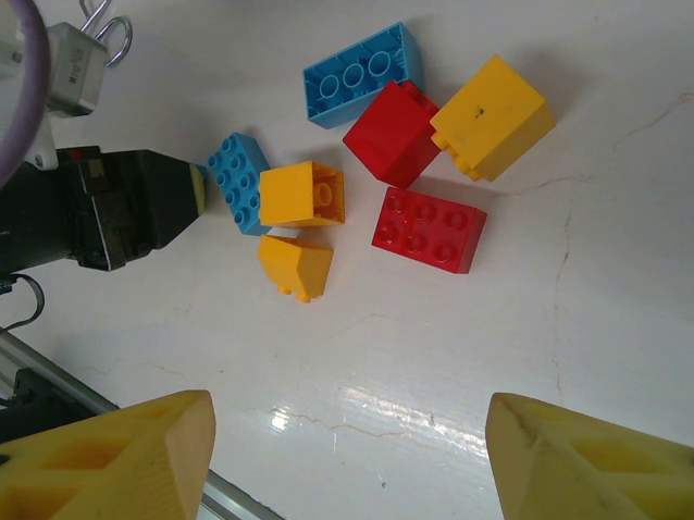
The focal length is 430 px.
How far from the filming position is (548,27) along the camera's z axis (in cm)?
19.7

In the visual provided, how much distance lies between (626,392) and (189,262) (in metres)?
0.289

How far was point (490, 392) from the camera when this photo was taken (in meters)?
0.205

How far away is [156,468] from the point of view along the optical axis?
0.068 meters

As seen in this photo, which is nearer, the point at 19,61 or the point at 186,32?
the point at 19,61

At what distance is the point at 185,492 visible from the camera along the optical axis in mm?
80

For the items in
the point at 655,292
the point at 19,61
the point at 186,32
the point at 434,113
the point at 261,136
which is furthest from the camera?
the point at 186,32

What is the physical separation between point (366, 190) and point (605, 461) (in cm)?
19.3

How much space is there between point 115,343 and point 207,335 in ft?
0.417

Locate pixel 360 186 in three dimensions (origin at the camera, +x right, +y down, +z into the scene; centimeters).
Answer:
(0.8, -4.3, 25.0)

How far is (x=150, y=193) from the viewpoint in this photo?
0.251m

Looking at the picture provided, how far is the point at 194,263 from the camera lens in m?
0.328

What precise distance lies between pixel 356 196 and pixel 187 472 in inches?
7.51

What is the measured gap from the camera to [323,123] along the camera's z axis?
0.813 feet

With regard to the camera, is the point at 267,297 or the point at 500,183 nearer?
the point at 500,183

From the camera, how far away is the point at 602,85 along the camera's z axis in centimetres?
18.5

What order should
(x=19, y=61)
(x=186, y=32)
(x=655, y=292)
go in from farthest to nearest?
(x=186, y=32) → (x=19, y=61) → (x=655, y=292)

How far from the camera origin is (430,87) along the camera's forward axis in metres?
0.229

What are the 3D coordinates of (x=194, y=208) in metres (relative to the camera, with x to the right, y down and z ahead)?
(-0.101, -0.034, 0.283)

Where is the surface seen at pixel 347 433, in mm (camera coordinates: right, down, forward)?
(0, 101, 248)

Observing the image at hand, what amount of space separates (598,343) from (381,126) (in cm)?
13.8

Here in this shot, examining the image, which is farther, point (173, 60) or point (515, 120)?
point (173, 60)

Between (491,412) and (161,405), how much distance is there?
0.224 ft
